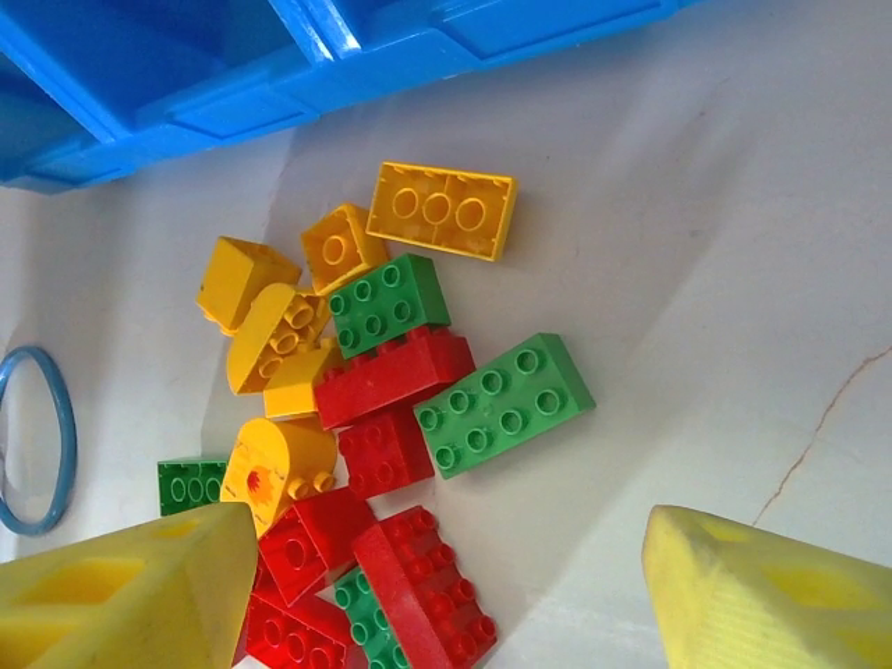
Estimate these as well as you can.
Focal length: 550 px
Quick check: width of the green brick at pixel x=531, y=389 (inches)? 1.2
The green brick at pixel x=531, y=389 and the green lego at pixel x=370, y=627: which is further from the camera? green lego
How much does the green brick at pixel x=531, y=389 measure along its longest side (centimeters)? 6.6
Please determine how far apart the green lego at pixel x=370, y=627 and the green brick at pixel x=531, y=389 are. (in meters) 0.126
